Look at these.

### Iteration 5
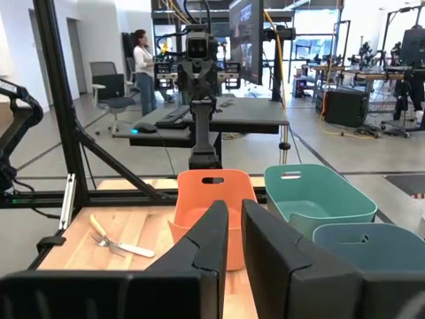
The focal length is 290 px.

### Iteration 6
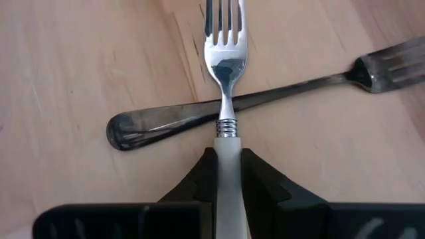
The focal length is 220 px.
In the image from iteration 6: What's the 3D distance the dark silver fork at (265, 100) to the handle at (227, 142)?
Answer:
0.03 metres.
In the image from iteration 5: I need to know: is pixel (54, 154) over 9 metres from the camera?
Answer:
Nope.
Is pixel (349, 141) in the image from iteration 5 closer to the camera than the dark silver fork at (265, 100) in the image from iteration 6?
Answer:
Nope.
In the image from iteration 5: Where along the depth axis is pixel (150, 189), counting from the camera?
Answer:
0.83 metres.
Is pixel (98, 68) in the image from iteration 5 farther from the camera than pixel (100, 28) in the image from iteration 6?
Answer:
Yep.
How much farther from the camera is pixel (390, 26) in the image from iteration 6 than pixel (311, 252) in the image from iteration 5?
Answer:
0.05 metres.
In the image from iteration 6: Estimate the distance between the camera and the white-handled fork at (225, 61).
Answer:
0.10 metres.
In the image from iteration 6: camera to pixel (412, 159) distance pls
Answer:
0.10 metres.
